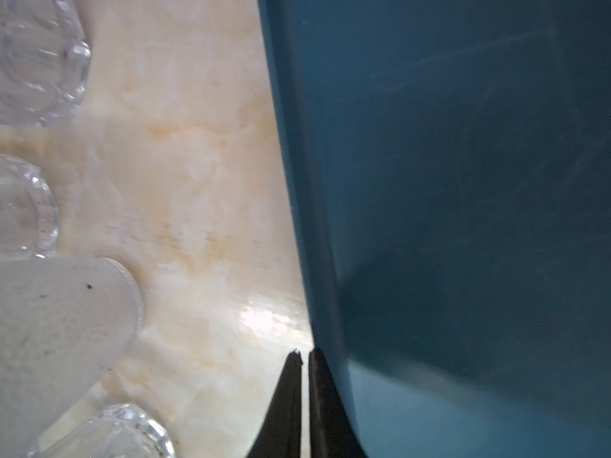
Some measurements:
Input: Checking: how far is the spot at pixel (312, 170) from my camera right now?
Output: Around 3.9 in.
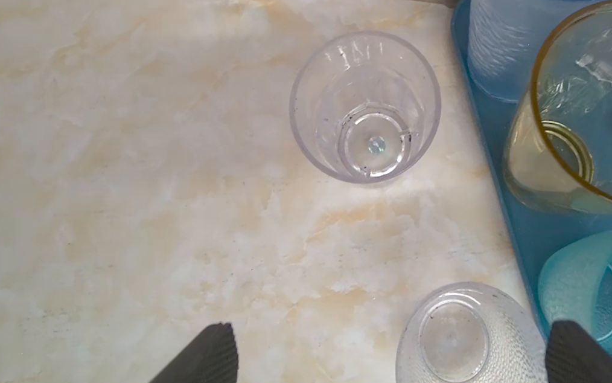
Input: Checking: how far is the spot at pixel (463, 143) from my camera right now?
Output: Around 11.1 in.
